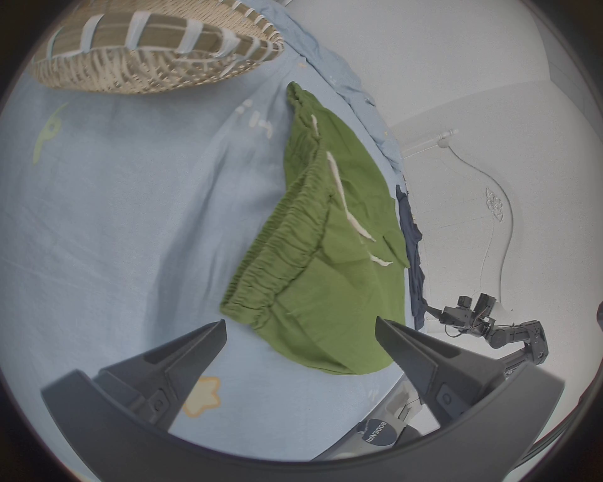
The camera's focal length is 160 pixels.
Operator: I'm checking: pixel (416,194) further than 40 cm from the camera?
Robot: yes
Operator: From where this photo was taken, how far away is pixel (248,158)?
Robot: 13.9 cm
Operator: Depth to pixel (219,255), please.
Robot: 10.7 cm
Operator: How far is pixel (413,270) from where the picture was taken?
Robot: 56.5 cm
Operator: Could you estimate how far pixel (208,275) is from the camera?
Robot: 9.9 cm
